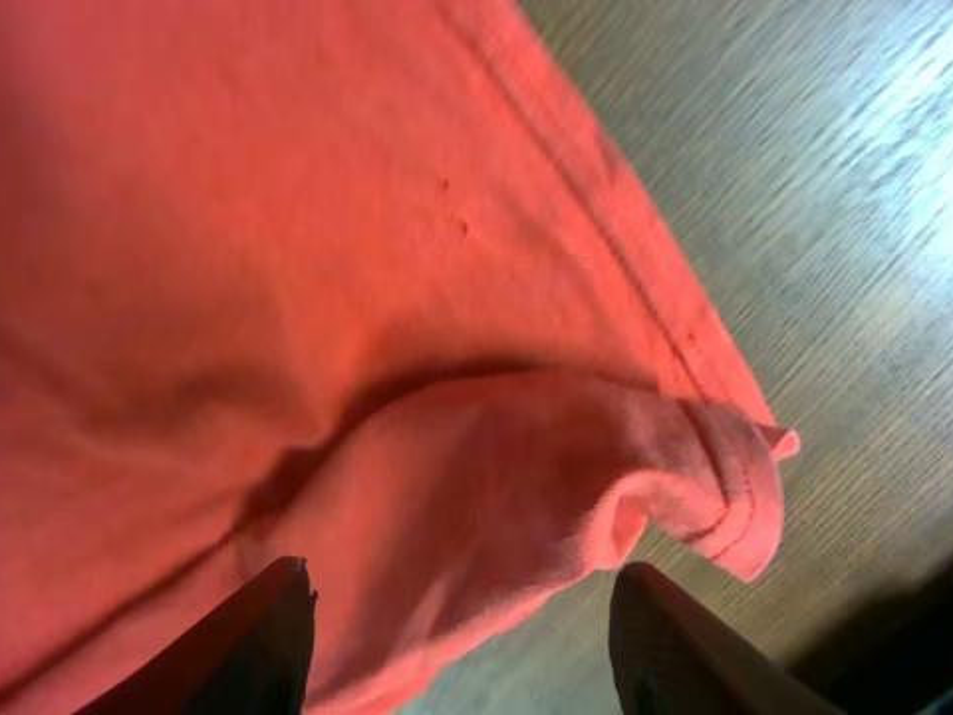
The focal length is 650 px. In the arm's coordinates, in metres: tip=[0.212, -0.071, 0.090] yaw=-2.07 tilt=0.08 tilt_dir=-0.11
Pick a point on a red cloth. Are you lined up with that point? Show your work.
Red cloth: at (271, 306)
Spot straight below the gripper: (471, 376)
Offset right in the picture ≈ -0.059 m
Offset up in the picture ≈ 0.014 m
Picture right, in the arm's axes = (cos(yaw), sin(yaw)) = (cos(-2.07), sin(-2.07)) = (-0.479, -0.878)
Picture up, in the arm's axes = (-sin(yaw), cos(yaw)) = (0.878, -0.479)
Move = offset right × picture right + offset up × picture up = -0.059 × (-0.479, -0.878) + 0.014 × (0.878, -0.479) = (0.041, 0.045) m
New position = tip + move = (0.212, -0.071) + (0.041, 0.045) = (0.253, -0.026) m
Distance to move = √(0.041² + 0.045²) = 0.061 m
Lined up (within 0.02 m)? 0.061 ≥ 0.02, so no
